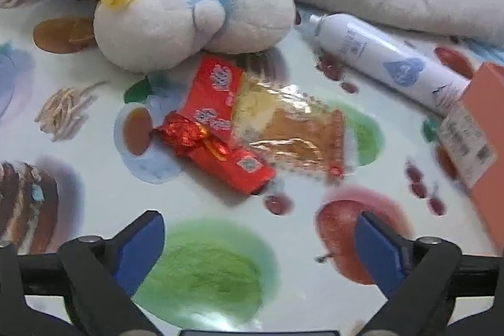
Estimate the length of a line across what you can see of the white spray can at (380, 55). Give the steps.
Physical span ~ 5.7 cm
Endpoints: (370, 76), (391, 36)
Apparent span = sqrt((391 - 370)**2 + (76 - 36)**2) = 45 px
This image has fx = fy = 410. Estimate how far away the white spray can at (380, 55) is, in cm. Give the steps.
Depth = focal length * physical span / apparent span = 410 * 5.7 / 45 = 51.9 cm
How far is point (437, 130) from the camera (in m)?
0.474
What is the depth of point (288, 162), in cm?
36.0
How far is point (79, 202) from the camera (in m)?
0.268
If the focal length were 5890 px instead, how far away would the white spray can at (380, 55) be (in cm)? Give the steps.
Depth = focal length * physical span / apparent span = 5890 * 5.7 / 45 = 746.1 cm
